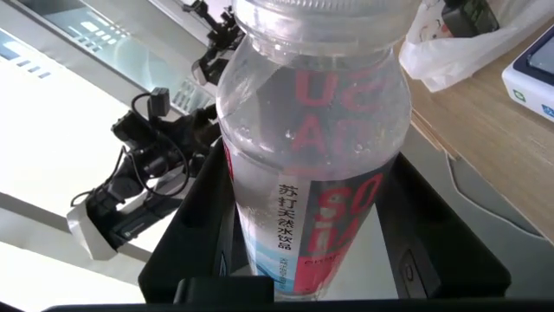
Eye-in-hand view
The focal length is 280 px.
The range from the camera to the bottle @ <312, 130> is 8 cm.
The depth at point <129, 177> is 52 cm.
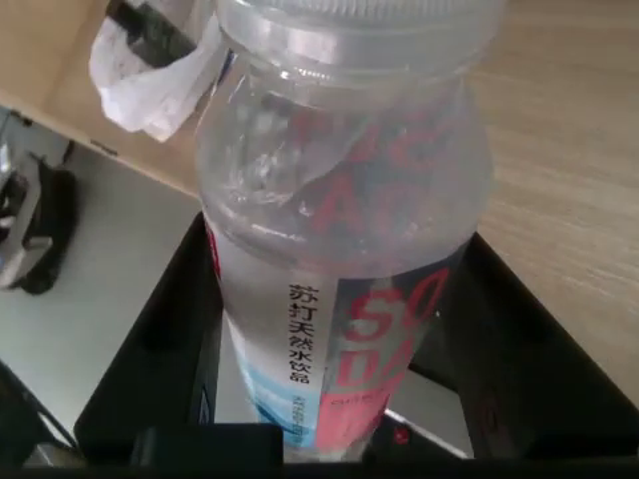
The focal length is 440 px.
The range from the camera to point <56, 170> is 188 cm.
The depth at point <570, 77> is 35 cm.
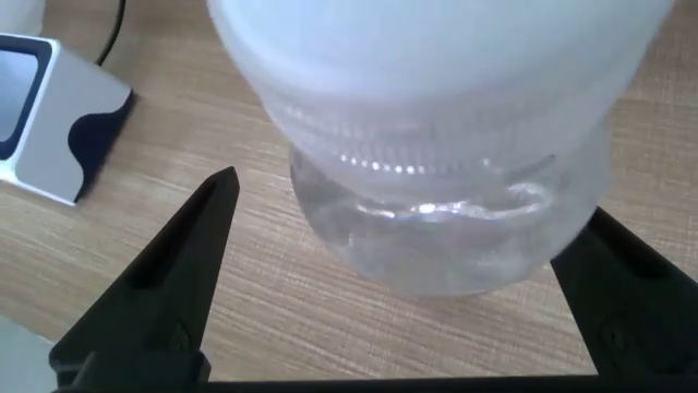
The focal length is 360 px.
The range from the camera to point <53, 27> is 37 cm.
The depth at the white barcode scanner @ <44, 130> is 25 cm.
